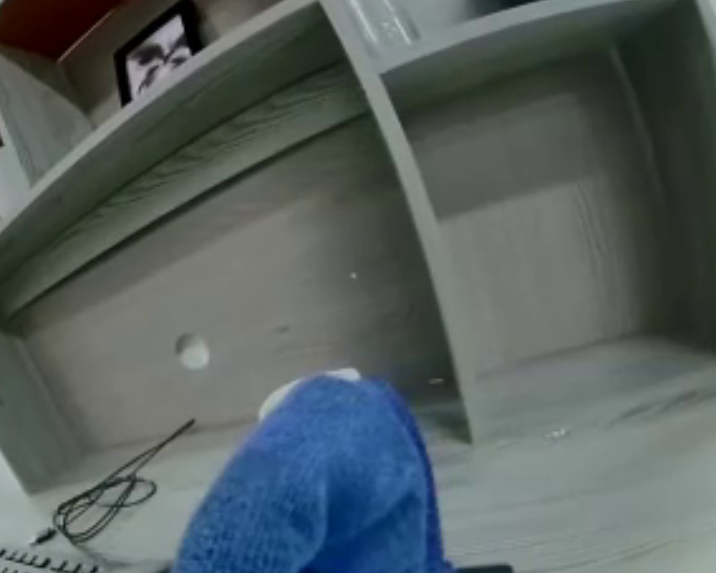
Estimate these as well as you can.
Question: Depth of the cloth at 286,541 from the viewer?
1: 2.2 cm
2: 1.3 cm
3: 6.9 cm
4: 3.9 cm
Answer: 3

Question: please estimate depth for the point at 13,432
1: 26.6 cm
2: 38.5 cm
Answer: 2

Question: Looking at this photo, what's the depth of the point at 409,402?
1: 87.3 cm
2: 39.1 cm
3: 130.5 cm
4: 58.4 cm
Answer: 2

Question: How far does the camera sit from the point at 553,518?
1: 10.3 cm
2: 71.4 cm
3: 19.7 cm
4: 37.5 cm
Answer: 3

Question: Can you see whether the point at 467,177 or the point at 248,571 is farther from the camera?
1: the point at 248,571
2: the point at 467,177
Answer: 2

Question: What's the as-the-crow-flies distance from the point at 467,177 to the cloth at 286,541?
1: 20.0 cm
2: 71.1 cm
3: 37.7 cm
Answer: 3

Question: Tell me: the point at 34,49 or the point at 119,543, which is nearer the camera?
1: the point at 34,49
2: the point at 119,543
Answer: 2

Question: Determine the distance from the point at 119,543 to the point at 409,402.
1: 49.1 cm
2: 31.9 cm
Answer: 2

